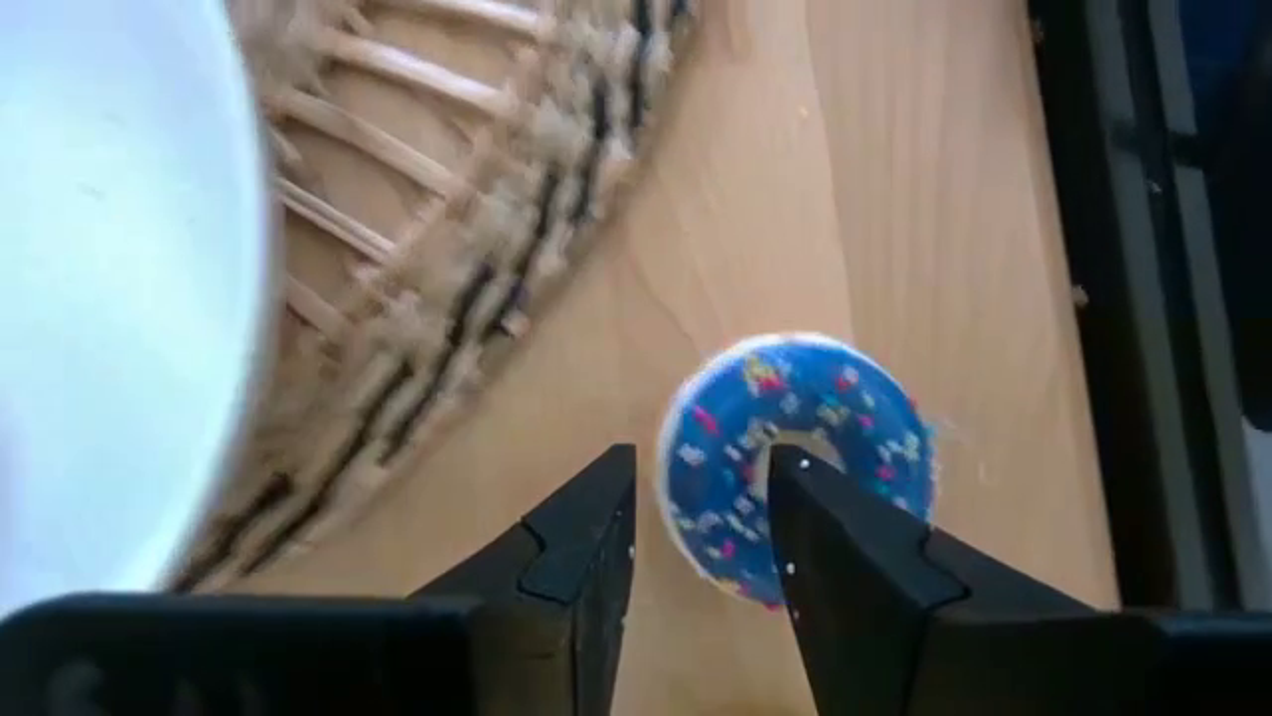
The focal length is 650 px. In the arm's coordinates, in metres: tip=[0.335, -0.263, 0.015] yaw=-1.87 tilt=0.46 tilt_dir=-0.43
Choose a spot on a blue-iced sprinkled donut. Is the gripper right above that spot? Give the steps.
Blue-iced sprinkled donut: pixel (825, 448)
Going straight down, the gripper lands at: (701, 476)
Offset right in the image: about 0.019 m
Offset up in the image: about 0.005 m
Image right, in the arm's axes = (cos(yaw), sin(yaw)) = (cos(-1.87), sin(-1.87)) = (-0.295, -0.956)
Image up, in the arm's axes = (-sin(yaw), cos(yaw)) = (0.956, -0.295)
Move = offset right * image right + offset up * image up = 0.019 * (-0.295, -0.956) + 0.005 * (0.956, -0.295) = (-0.001, -0.020) m
New position = tip + move = (0.335, -0.263) + (-0.001, -0.020) = (0.334, -0.283) m
Distance to move = sqrt((-0.001)^2 + (-0.020)^2) = 0.02002 m
Lined up (within 0.02 m)? 0.02002 >= 0.02, so no
